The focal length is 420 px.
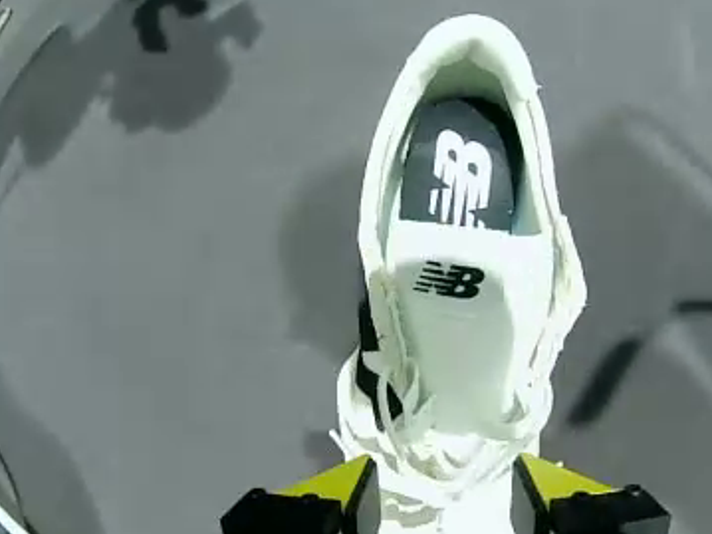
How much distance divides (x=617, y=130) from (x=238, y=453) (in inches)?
13.29

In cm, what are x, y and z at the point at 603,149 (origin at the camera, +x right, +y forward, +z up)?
(16.0, 23.9, 8.3)

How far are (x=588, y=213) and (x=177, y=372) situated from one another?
291 millimetres

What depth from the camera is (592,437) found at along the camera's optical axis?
21.9 centimetres

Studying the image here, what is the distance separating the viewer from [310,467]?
0.245 metres

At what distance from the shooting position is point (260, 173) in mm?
271

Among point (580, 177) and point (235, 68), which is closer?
point (580, 177)

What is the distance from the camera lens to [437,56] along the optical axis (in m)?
0.147

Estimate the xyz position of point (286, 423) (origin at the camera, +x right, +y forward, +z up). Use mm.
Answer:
(-47, 250, -96)

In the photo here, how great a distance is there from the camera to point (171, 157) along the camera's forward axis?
0.935ft

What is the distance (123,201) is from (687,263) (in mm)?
411

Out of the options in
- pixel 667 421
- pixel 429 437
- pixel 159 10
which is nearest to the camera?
pixel 429 437

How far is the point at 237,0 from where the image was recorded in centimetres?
29.7

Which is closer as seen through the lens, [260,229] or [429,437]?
[429,437]

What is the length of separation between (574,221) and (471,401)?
159mm

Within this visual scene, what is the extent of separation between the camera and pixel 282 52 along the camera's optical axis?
281 mm

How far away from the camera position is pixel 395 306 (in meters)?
0.151

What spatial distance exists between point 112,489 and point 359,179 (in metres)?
0.307

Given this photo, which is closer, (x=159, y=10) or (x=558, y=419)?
(x=558, y=419)

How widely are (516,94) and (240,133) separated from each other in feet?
0.634

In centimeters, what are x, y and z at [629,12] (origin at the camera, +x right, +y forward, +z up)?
(20.8, 24.7, 22.0)

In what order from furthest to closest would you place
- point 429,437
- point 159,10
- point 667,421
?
point 159,10
point 667,421
point 429,437

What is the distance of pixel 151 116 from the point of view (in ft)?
0.963
